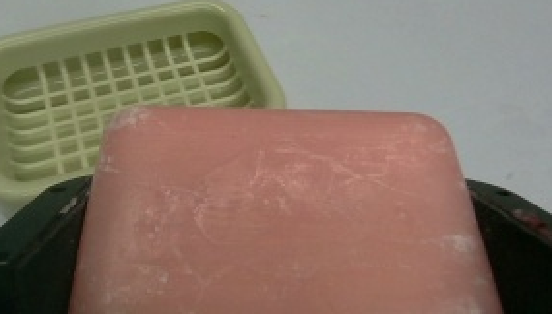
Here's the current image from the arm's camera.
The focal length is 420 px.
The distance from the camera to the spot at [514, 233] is 8 cm.
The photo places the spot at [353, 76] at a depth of 23 cm.
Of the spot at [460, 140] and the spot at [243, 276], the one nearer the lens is the spot at [243, 276].
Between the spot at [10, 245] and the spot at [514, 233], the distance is 8 cm.
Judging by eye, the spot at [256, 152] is 8 cm from the camera.
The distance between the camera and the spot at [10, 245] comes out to 6 cm.
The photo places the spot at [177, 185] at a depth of 8 cm.
